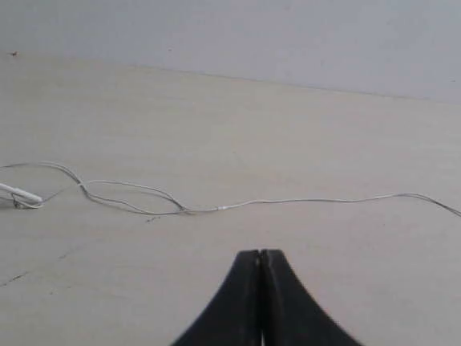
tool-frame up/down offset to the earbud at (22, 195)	down by 3.1 inches
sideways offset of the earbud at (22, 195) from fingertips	left by 8.7 inches
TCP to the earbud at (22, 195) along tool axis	9.6 inches
